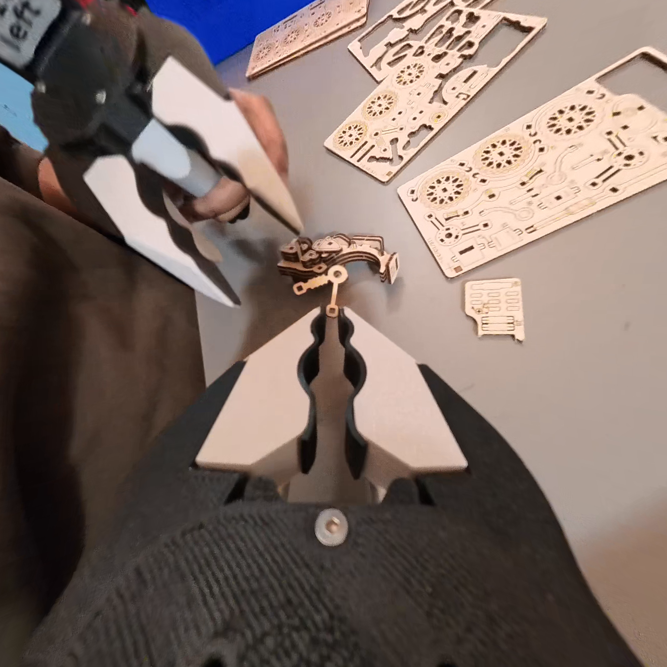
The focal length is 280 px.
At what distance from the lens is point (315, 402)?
0.619 feet

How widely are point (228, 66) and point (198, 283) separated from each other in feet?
1.57

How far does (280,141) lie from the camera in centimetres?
16.8

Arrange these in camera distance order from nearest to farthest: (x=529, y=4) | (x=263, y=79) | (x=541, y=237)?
(x=541, y=237), (x=529, y=4), (x=263, y=79)

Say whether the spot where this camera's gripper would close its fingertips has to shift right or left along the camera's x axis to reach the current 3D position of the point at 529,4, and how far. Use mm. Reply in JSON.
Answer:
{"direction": "right", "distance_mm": 158}

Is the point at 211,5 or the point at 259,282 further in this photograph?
the point at 211,5

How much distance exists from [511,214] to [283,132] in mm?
255

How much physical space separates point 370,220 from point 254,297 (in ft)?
0.38

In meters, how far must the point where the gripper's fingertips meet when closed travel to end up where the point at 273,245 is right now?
0.13

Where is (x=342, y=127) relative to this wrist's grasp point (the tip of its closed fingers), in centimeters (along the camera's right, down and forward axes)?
(0.8, -17.9, 11.0)

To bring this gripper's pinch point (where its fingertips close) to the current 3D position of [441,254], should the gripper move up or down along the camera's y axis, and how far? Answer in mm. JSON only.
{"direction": "up", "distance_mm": 38}

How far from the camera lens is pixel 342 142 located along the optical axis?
25.8cm

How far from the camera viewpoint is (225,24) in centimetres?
38.6

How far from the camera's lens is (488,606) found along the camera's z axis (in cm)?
4.1

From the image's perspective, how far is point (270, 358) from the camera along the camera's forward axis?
0.317 ft

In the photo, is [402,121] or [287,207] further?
[402,121]

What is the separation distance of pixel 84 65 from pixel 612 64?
1.002 feet

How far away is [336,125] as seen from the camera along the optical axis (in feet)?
0.90

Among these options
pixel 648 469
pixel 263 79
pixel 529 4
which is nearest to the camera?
pixel 648 469

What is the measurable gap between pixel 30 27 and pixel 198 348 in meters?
0.20

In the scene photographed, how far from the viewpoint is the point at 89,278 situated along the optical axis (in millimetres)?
232

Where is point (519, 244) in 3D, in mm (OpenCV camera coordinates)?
(111, -53, 167)

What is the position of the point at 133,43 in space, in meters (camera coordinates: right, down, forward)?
(-0.094, -0.136, 0.131)

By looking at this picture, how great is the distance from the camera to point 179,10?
14.61 inches

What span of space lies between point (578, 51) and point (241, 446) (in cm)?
32.0

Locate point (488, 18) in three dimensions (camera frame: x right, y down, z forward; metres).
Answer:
(0.128, -0.261, 0.232)

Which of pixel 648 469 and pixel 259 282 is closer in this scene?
pixel 648 469
